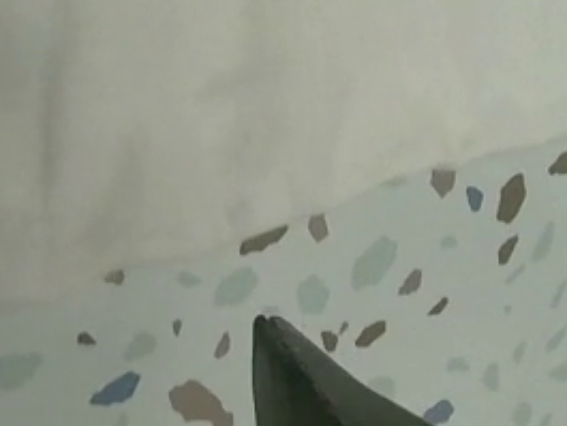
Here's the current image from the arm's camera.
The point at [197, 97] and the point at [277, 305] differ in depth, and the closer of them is the point at [197, 97].
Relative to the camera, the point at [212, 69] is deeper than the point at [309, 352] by 9.7 cm.
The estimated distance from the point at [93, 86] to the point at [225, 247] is 6.8 cm.
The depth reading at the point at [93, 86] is 20.3 cm.
